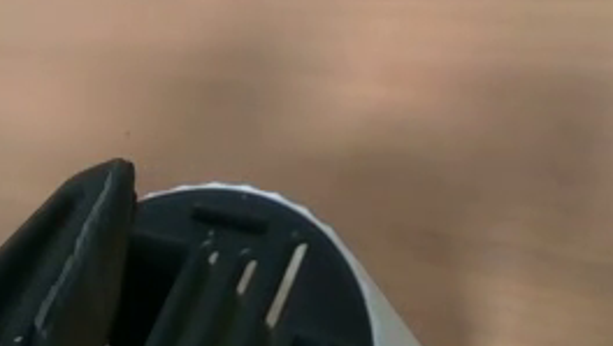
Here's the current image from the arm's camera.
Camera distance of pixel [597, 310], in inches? 16.0 inches.
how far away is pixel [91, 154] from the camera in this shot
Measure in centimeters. 61.0 centimeters.
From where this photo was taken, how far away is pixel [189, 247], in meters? 0.265 meters.
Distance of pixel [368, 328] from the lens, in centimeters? 22.6 centimeters.
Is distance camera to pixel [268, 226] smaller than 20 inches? Yep.
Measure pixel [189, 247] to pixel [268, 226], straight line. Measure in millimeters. 28 millimeters.
